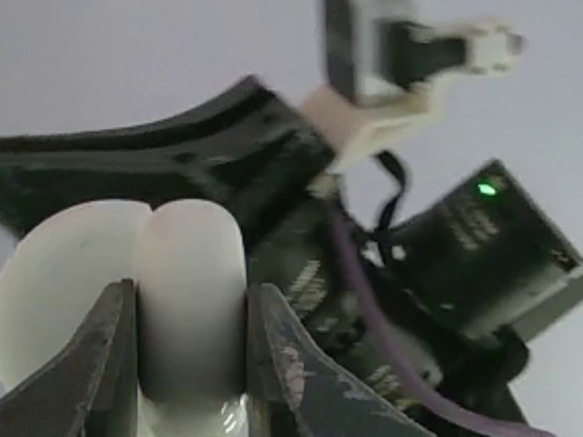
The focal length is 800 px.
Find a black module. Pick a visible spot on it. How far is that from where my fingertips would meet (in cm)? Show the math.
Where the fingertips would meet: at (193, 294), depth ~ 14.9 cm
Black module: at (483, 259), depth ~ 30.6 cm
Ahead = object depth - fingertip depth = 30.6 - 14.9 = 15.7 cm
Right of the fingertips ~ 10.8 cm
Down from the fingertips ~ 0.7 cm
Total distance = sqrt(ahead**2 + right**2 + down**2) = sqrt(15.7**2 + 10.8**2 + 0.7**2) = 19.1 cm
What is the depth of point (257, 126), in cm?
27.9
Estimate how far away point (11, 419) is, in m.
0.09
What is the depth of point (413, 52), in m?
0.28
